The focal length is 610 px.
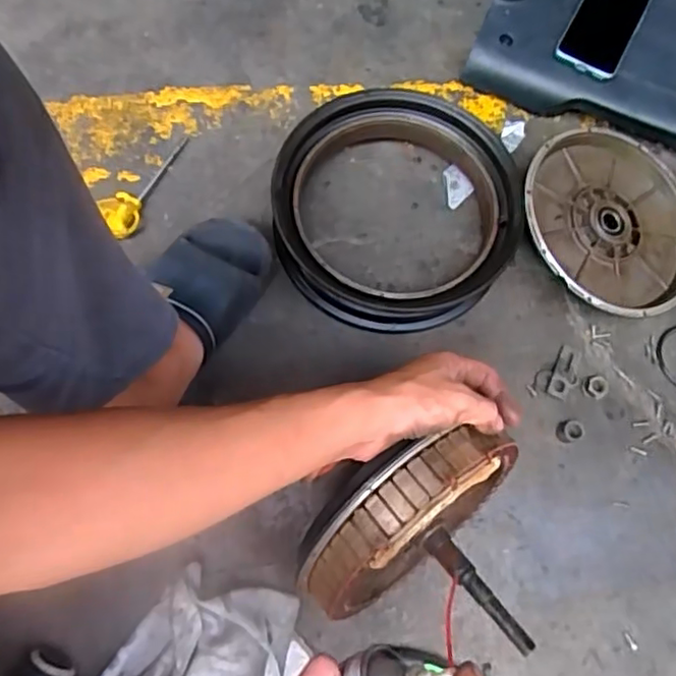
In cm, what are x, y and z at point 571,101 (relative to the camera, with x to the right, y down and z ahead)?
(28.0, -28.4, 72.5)

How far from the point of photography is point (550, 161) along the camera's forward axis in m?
0.674

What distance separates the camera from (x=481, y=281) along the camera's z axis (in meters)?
0.640

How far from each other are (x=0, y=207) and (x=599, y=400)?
1.957 feet

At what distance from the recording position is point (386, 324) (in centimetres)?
66.3

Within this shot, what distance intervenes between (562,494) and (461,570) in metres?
0.201

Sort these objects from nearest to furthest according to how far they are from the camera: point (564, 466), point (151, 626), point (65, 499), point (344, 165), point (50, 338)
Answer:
point (65, 499), point (50, 338), point (151, 626), point (564, 466), point (344, 165)

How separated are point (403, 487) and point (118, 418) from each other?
0.204 m

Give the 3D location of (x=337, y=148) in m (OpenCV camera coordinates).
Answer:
(0.000, -0.223, 0.709)

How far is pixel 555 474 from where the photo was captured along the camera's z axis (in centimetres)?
64.7

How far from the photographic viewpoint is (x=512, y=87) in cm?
73.9

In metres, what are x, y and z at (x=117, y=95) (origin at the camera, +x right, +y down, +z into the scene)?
(-0.265, -0.292, 0.726)

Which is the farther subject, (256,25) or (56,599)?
(256,25)

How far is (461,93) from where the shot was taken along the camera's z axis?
29.80 inches

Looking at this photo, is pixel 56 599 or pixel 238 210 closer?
pixel 56 599

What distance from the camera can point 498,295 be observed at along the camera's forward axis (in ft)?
2.241

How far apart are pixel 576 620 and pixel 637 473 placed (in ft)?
0.525

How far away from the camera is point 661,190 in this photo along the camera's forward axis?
69.0cm

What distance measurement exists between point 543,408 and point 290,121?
0.445 meters

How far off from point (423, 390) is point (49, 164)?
272 mm

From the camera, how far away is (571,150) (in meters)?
0.698

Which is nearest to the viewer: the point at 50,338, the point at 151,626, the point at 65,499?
the point at 65,499

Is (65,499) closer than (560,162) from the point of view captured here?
Yes
